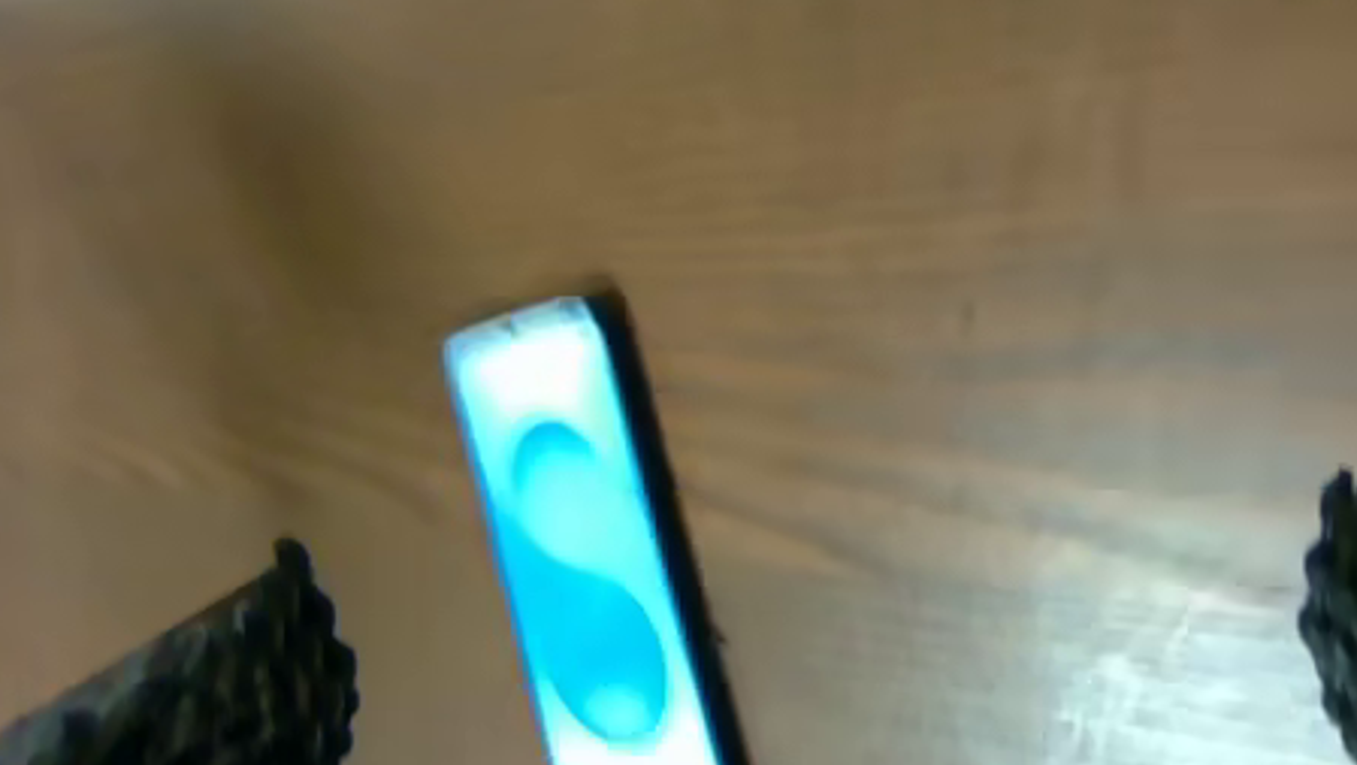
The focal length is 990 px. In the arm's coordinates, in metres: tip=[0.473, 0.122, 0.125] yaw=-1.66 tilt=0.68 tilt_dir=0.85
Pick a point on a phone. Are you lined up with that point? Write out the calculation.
Phone: pixel (548, 379)
Going straight down, the gripper lands at: (1140, 395)
Offset right in the image: about -0.168 m
Offset up in the image: about -0.012 m
Image right, in the arm's axes = (cos(yaw), sin(yaw)) = (cos(-1.66), sin(-1.66)) = (-0.089, -0.996)
Image up, in the arm's axes = (-sin(yaw), cos(yaw)) = (0.996, -0.089)
Move = offset right * image right + offset up * image up = -0.168 * (-0.089, -0.996) + (-0.012) * (0.996, -0.089) = (0.003, 0.168) m
New position = tip + move = (0.473, 0.122) + (0.003, 0.168) = (0.476, 0.290) m
Length of the move = sqrt(0.003^2 + 0.168^2) = 0.168 m
Lined up (within 0.02 m)? 0.168 >= 0.02, so no
